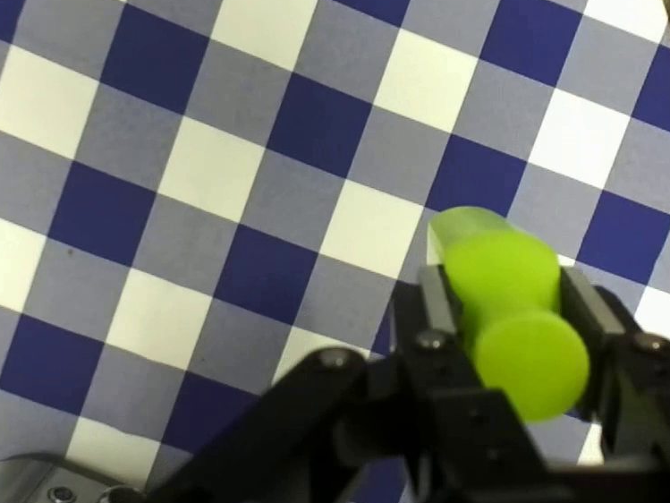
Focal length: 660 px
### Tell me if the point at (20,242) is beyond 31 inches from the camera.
no

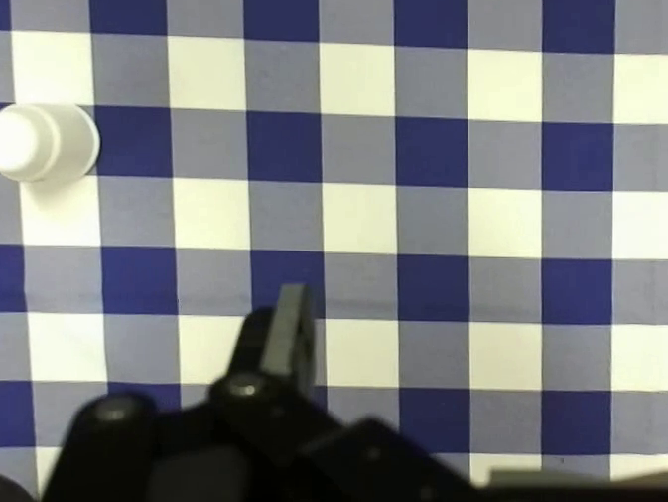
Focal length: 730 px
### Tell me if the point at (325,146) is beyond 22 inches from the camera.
no

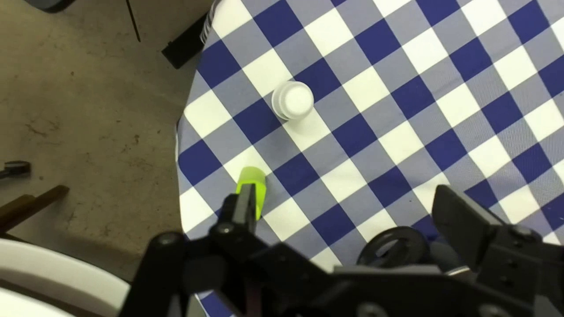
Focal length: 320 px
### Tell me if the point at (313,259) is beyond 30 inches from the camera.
no

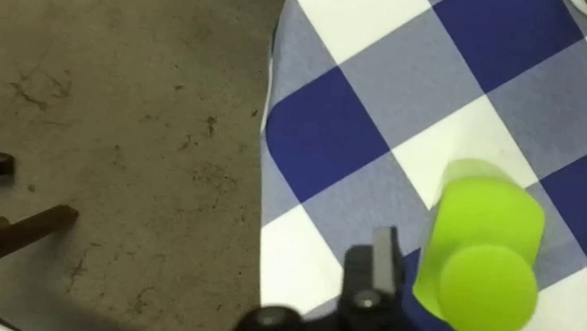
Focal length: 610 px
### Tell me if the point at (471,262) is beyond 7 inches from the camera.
no

